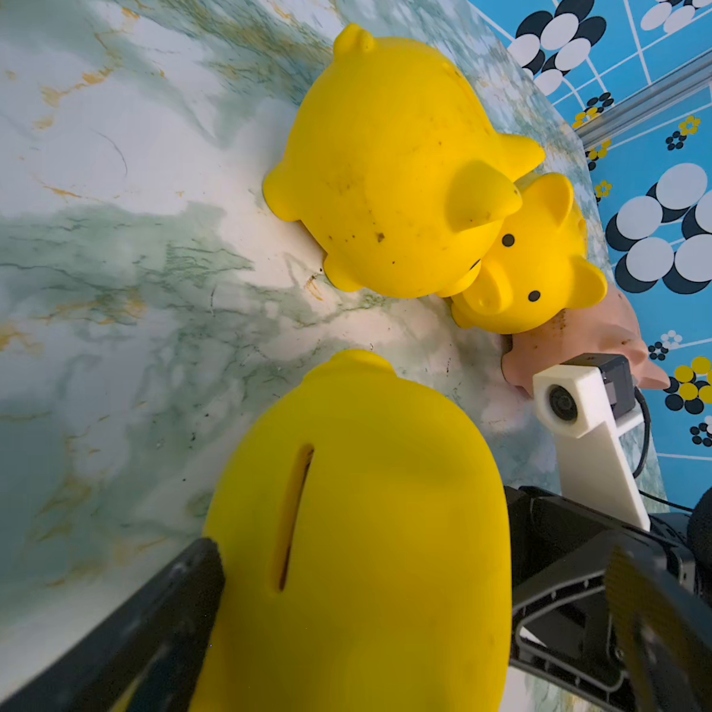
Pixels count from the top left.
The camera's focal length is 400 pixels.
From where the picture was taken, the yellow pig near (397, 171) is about 16cm away.
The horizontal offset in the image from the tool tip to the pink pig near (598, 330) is 14cm to the right.
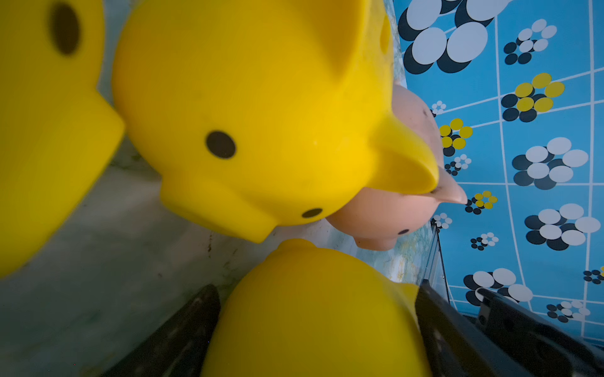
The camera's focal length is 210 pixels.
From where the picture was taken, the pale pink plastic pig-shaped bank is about 13cm away.
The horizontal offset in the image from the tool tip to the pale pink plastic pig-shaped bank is 4cm to the right.
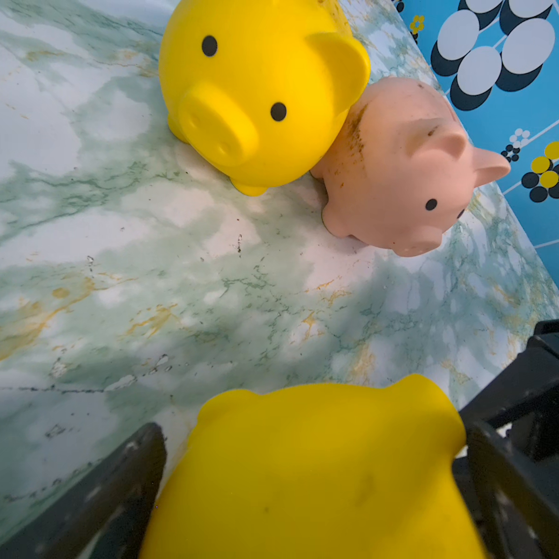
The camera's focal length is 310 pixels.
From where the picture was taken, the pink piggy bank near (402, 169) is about 18cm away.
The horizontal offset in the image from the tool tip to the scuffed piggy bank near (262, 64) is 2cm to the left.
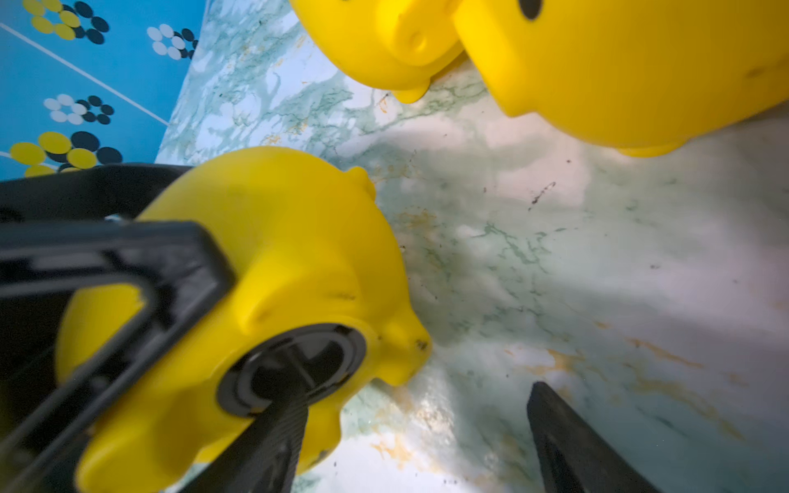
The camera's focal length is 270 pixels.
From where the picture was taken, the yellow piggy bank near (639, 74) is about 6cm away.
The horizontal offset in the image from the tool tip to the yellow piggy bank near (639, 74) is 5cm to the right.
